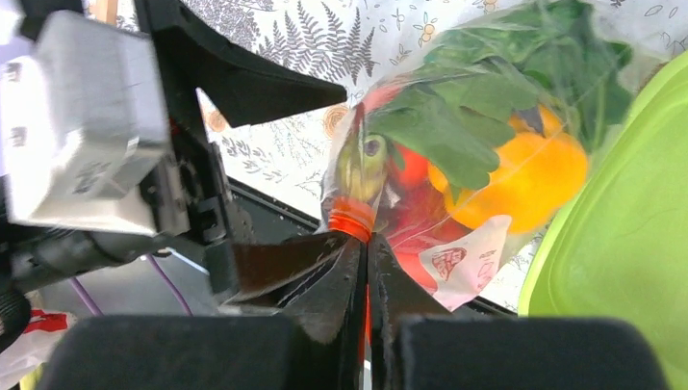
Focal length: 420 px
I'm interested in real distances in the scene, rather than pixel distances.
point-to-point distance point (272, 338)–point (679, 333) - 17 in
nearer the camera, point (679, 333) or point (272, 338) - point (272, 338)
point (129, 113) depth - 5 in
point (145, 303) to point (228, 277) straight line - 24 in
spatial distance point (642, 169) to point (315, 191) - 13 in
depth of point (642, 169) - 13 in
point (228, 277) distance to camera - 6 in
